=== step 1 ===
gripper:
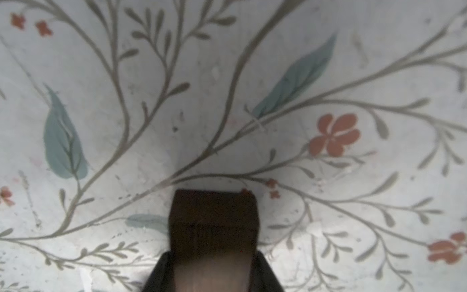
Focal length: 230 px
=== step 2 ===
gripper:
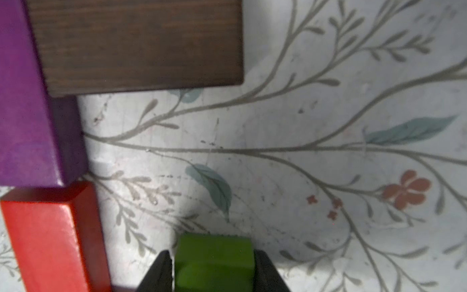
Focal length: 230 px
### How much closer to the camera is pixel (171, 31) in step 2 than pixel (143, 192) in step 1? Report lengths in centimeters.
2.5

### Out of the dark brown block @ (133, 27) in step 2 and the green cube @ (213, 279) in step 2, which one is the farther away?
green cube

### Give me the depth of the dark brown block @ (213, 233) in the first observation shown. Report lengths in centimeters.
7.5

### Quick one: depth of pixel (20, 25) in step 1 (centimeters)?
5.5

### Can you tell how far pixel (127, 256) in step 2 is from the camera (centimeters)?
10.1

